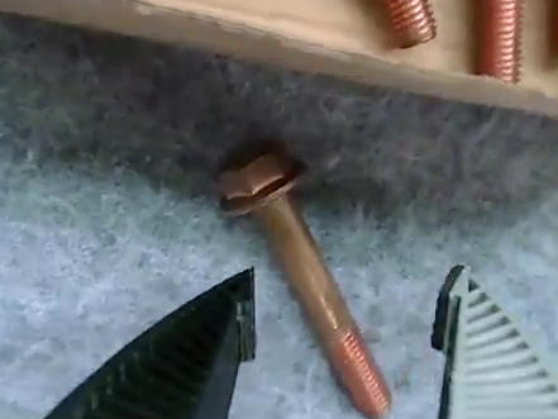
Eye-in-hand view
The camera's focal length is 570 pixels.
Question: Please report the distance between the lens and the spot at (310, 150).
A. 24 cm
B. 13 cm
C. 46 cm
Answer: B.

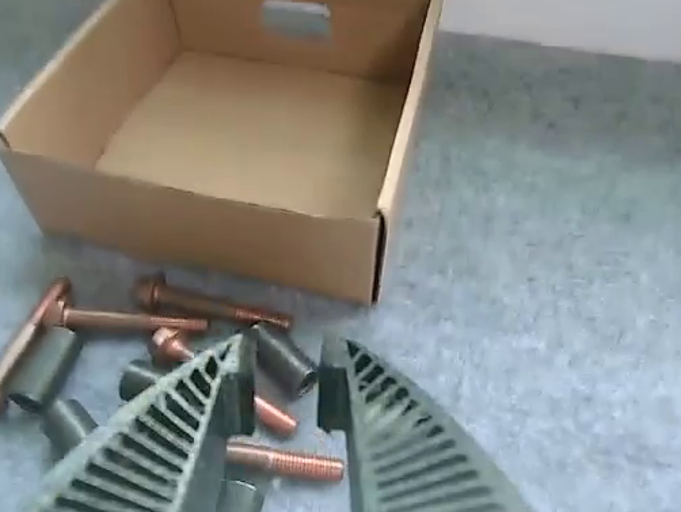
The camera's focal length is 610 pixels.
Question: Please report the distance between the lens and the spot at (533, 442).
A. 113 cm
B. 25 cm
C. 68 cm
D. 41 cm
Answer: B.

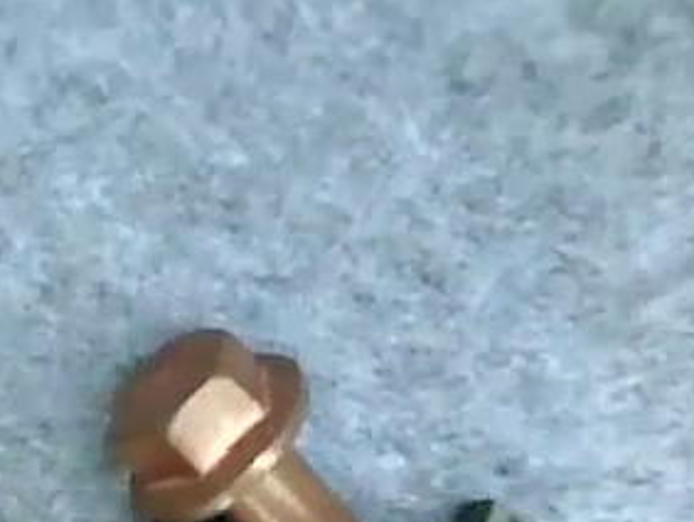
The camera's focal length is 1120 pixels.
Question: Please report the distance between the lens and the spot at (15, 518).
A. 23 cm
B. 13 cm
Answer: B.

